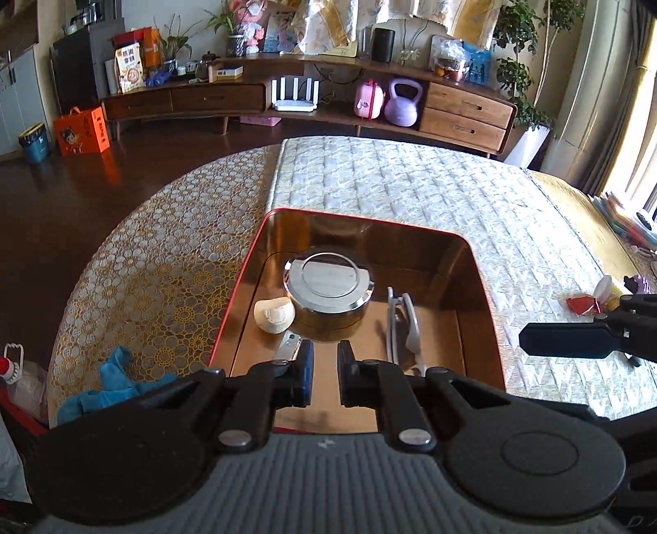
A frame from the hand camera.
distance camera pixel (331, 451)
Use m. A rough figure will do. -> 0.06 meters
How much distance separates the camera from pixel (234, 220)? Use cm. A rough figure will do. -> 35 centimeters
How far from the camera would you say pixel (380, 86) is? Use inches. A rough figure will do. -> 56 inches
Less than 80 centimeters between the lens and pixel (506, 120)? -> no
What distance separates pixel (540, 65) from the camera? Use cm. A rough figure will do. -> 113 centimeters
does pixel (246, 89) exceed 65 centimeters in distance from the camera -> yes
